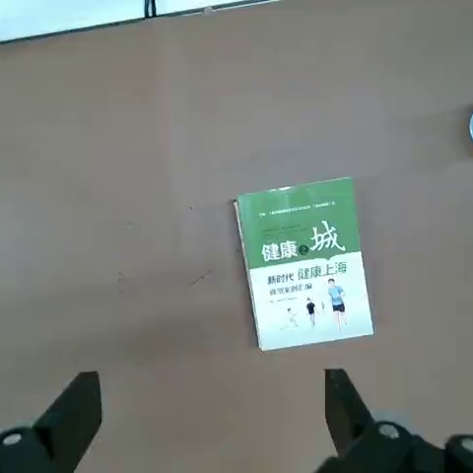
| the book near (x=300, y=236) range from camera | 57.5 cm |
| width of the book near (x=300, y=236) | 17.5 cm |
